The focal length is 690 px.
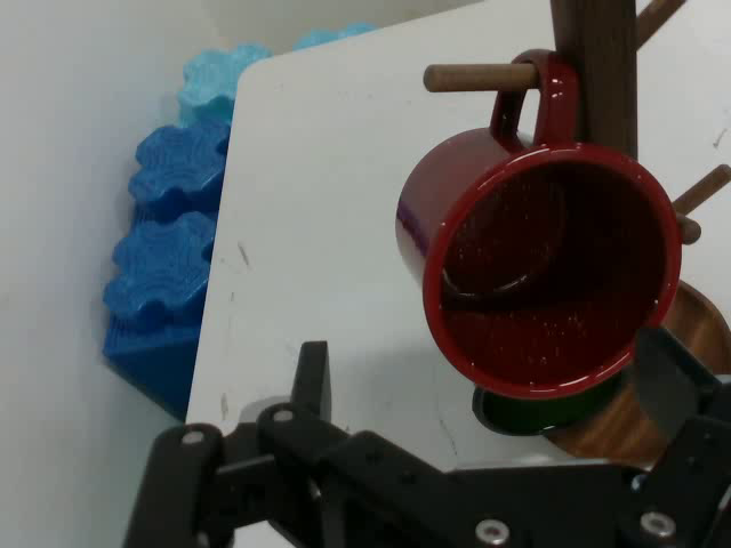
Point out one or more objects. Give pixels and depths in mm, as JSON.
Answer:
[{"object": "red mug", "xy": [537, 268], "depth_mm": 343}]

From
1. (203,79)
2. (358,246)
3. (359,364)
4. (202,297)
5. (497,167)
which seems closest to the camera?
(497,167)

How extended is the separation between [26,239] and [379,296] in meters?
0.337

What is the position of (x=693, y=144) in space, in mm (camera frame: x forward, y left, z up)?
(563, -264, 104)

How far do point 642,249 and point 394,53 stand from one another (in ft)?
1.725

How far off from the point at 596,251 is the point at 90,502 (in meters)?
0.551

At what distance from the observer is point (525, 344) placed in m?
0.302

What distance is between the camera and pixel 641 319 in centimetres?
27.9

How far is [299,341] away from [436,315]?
1.059ft

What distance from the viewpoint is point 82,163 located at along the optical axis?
74.4cm

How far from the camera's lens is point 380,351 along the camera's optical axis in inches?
21.07

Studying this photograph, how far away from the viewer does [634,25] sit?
0.252 meters

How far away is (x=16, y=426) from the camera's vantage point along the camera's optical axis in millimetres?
588

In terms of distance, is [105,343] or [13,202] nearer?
[13,202]

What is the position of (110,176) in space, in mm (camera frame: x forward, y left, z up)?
(787, 290, 110)

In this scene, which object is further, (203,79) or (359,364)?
(203,79)

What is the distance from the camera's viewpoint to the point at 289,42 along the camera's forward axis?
3.553ft

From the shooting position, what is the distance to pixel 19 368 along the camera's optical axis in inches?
23.76
